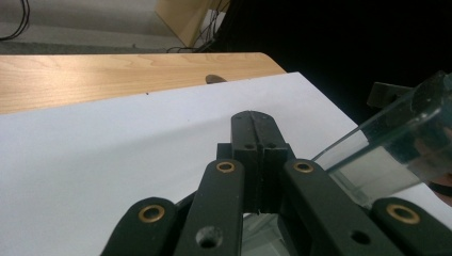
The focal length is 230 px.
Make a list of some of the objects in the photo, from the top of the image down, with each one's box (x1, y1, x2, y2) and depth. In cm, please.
black cable: [0, 0, 30, 42], 121.7 cm
white paper sheet: [0, 73, 356, 256], 17.0 cm

